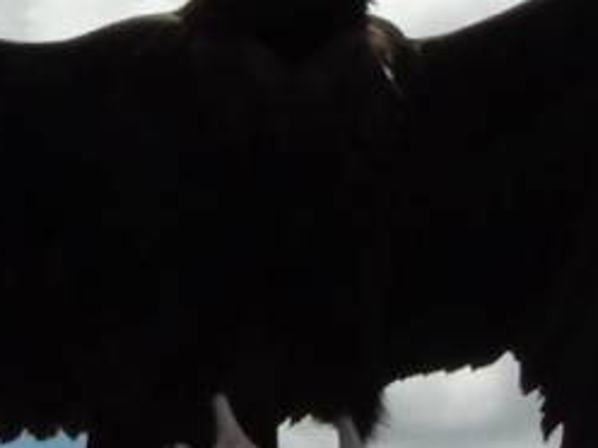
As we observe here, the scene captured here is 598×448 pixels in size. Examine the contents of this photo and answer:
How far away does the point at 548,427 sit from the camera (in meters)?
7.03

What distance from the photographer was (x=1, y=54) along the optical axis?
6.66 m

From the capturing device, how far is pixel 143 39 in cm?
664

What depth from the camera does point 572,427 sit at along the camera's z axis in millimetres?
7014
